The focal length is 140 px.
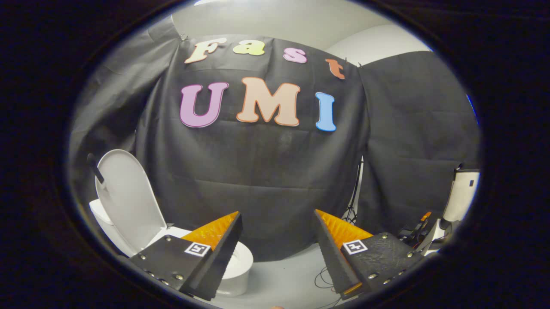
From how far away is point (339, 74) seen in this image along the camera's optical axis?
2.864 ft

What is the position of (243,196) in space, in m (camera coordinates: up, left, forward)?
(-0.231, 0.188, 0.731)

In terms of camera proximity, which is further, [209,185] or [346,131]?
[346,131]

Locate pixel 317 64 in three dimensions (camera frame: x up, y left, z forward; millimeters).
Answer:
(860, -305, 822)

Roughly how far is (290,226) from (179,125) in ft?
3.198

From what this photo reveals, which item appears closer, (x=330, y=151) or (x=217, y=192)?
(x=217, y=192)

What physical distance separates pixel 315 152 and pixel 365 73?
3.503 ft

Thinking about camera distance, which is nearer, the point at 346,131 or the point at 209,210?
the point at 209,210

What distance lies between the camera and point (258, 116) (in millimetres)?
726

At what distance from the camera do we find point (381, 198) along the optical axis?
0.738 metres

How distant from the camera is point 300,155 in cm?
79.0

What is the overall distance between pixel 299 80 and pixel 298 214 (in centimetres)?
97.4

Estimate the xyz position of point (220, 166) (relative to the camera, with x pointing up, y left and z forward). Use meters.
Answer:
(-0.041, 0.311, 0.709)

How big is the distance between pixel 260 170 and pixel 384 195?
834 mm

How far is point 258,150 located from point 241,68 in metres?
0.621

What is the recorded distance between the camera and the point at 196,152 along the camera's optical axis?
0.683 meters

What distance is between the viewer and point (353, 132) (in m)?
0.845

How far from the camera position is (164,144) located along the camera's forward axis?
634 millimetres

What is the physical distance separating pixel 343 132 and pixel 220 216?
96.8cm

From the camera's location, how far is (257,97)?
0.714m

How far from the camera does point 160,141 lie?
624 mm
